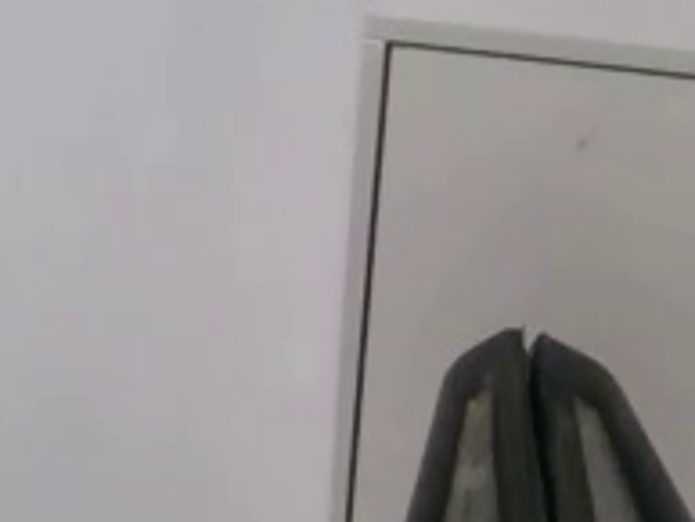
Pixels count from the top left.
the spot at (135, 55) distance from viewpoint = 30 in
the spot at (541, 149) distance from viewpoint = 19 in
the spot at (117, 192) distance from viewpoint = 32 in
